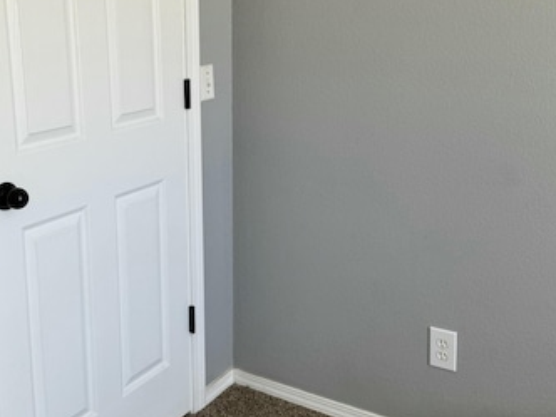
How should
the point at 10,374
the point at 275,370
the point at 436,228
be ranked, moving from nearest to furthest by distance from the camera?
the point at 10,374
the point at 436,228
the point at 275,370

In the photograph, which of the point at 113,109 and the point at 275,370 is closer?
the point at 113,109

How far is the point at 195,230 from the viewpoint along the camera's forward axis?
2.46 m

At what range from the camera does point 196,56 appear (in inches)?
91.1

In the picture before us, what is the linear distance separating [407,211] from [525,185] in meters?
0.35

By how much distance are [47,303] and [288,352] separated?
994 millimetres

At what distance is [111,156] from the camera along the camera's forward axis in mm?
2064

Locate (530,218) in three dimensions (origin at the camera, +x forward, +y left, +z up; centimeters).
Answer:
(213, -69, -2)

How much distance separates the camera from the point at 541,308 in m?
2.18

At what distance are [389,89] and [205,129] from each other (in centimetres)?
60

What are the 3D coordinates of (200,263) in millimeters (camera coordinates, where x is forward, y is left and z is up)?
(2507, 259, -181)

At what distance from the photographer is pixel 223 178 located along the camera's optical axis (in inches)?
101

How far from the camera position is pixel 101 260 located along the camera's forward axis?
2.10m

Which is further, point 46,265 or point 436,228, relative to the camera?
point 436,228

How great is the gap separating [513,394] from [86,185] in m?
1.36

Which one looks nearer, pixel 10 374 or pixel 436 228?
pixel 10 374

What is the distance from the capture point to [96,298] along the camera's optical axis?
2.10m

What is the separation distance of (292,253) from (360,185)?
36 cm

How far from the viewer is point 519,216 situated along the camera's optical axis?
7.05ft

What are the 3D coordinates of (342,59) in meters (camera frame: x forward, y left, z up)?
(2.31, -0.20, 0.46)

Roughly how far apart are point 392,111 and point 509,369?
82 cm

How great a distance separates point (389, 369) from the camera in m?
2.48

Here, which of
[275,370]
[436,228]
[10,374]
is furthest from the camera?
[275,370]
